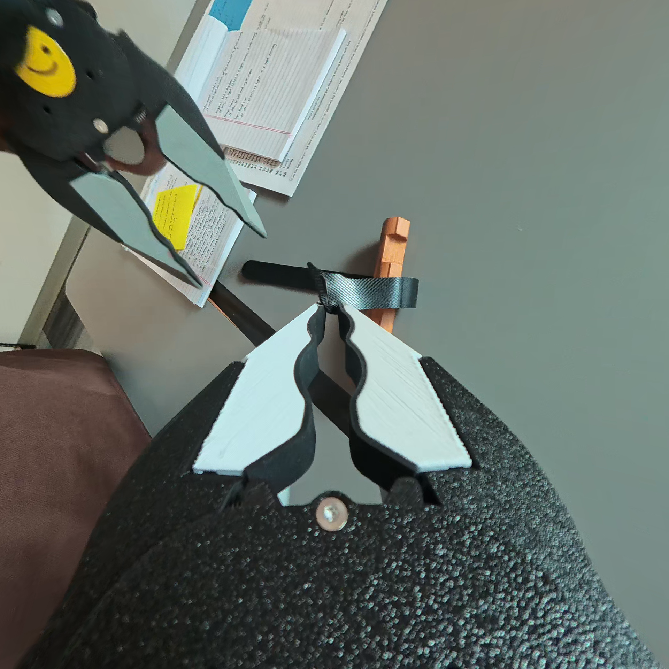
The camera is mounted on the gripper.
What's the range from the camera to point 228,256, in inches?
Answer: 11.3 inches
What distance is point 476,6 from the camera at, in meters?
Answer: 0.203 meters
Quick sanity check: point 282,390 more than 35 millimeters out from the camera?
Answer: yes
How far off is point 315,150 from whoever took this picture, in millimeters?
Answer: 253 millimeters
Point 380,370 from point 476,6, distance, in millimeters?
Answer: 287 millimeters
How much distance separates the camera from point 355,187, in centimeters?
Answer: 22.9 centimeters
